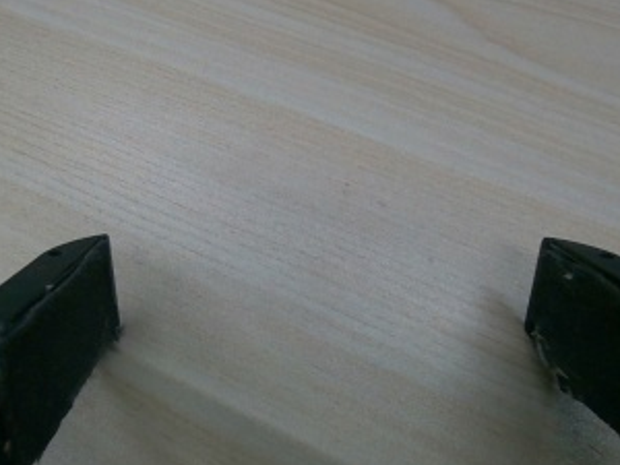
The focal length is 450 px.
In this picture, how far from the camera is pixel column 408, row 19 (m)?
About 0.147 metres.
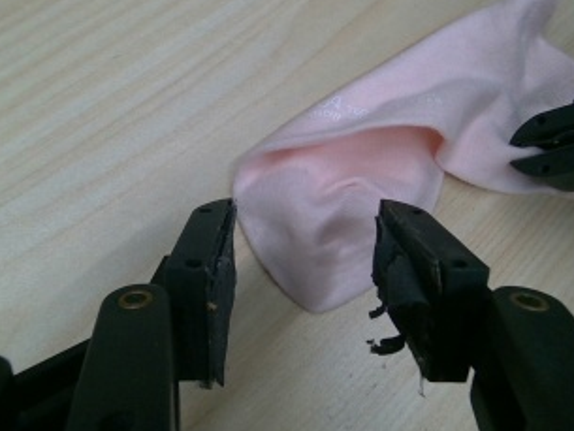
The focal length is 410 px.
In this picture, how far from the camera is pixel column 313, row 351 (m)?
About 0.127 metres.
